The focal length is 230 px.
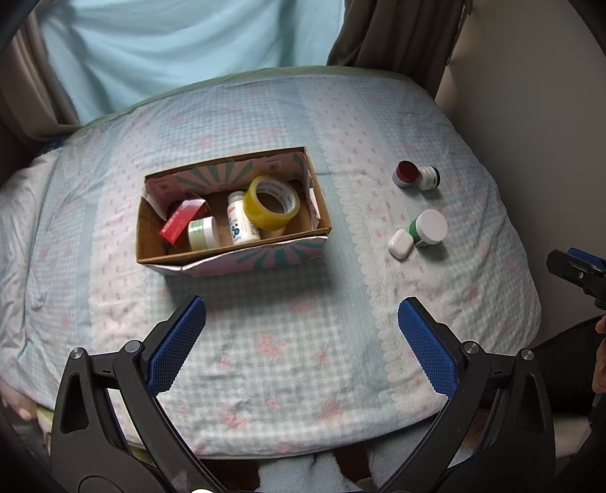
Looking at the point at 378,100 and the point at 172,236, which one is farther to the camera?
the point at 378,100

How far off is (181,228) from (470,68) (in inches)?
43.19

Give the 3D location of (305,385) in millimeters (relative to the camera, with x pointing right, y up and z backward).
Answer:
(4, -260, -339)

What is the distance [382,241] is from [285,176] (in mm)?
242

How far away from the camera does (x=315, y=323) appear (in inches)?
15.41

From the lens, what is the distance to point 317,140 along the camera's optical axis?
0.560 meters

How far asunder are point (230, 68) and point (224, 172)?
0.750m

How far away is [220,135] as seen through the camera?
55.2 centimetres

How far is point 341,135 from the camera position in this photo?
0.571m

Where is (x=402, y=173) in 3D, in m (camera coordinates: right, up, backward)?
(0.227, 0.138, -0.494)

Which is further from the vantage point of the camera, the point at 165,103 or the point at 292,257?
the point at 165,103

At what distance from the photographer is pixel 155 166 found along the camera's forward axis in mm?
507

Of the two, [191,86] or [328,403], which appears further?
[191,86]

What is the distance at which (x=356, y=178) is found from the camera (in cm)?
52.4

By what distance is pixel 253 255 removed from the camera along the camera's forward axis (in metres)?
0.369

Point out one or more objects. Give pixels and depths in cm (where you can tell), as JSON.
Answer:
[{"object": "small white-lidded jar", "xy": [201, 233], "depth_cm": 38.5}, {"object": "red carton", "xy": [182, 221], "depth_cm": 41.0}, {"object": "yellow tape roll", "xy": [272, 203]}, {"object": "white earbud case", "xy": [400, 244], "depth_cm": 44.5}, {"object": "light blue checked sheet", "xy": [303, 360], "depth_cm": 36.0}, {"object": "small black-and-white jar", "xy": [428, 177], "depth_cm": 48.0}]

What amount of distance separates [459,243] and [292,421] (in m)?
0.512

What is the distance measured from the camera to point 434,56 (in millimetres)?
644
